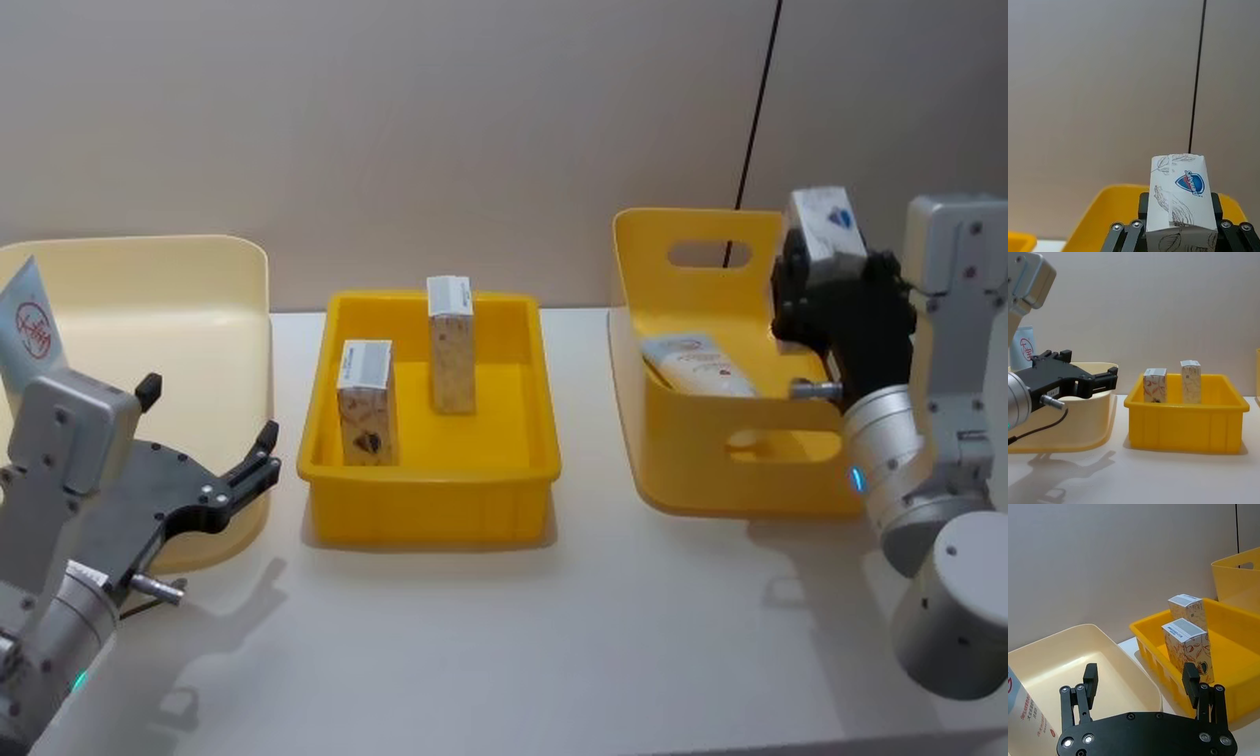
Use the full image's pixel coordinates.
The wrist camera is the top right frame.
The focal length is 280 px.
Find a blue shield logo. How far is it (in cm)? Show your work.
Position in the image: (1191, 183)
Edge pixels: (1181, 176), (1203, 189)
Span in the image = √((1203 − 1181)² + (189 − 176)²) = 26 px
Actual span ≈ 1.4 cm
Depth = focal length × actual span ÷ span in the image = 280 × 1.4 ÷ 26 = 15.1 cm
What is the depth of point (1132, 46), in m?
0.406
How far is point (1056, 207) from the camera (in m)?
0.465
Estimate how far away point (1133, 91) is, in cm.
42.2
